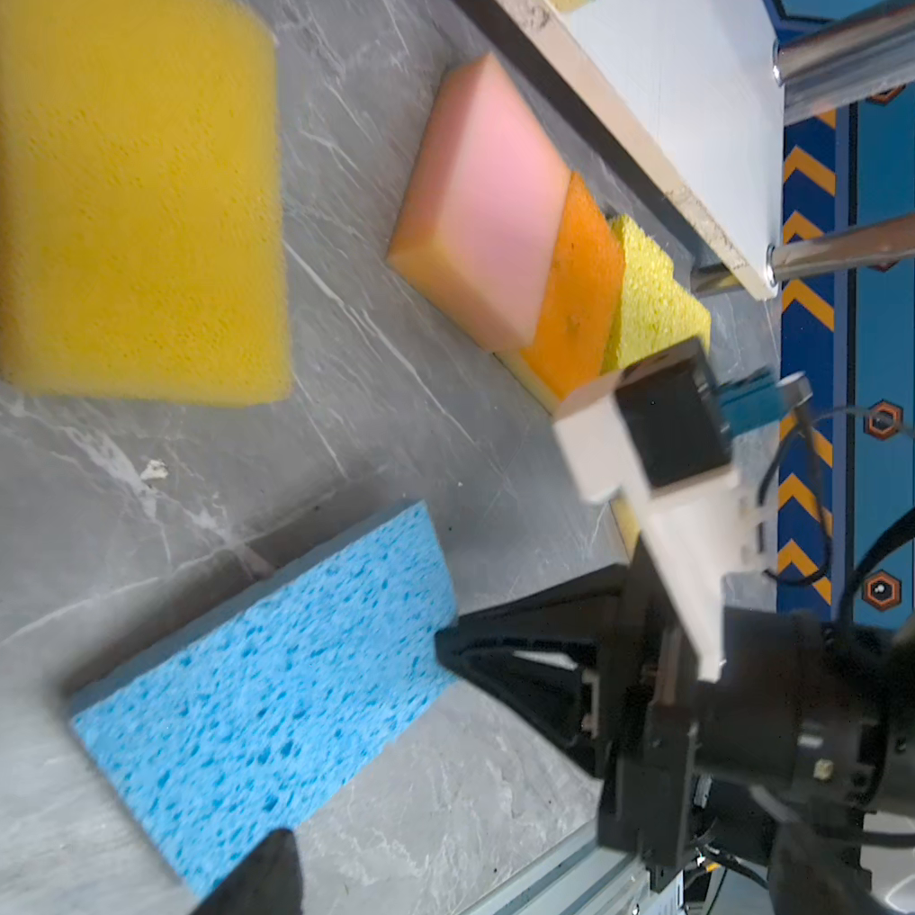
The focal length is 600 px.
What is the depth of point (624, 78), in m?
0.29
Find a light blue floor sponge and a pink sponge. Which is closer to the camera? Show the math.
Light blue floor sponge: at (246, 716), depth ≈ 19.1 cm
Pink sponge: at (485, 199), depth ≈ 26.6 cm
Comparison: 19.1 < 26.6
Answer: light blue floor sponge
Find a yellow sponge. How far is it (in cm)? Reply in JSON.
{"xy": [125, 86], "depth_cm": 15.9}
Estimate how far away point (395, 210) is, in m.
0.26
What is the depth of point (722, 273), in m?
0.53
